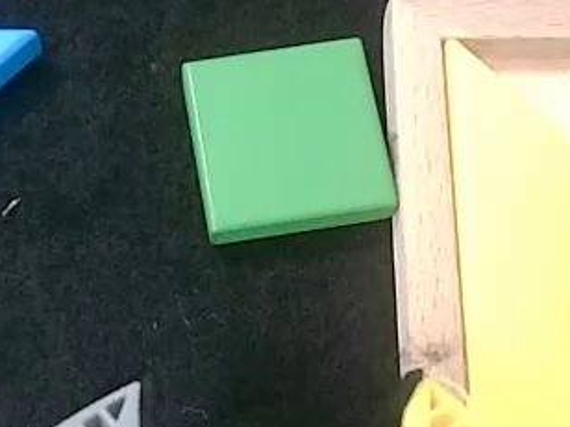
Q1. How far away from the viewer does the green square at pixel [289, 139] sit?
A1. I'd say 15.8 cm.

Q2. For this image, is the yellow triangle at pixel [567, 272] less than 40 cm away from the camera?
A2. yes

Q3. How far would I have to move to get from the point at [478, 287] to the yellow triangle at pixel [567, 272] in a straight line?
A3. They're about 1.7 cm apart.

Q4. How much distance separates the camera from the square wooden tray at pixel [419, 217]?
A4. Roughly 15.8 cm from the viewpoint.

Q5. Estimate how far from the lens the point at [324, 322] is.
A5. I'd say 15.6 cm.

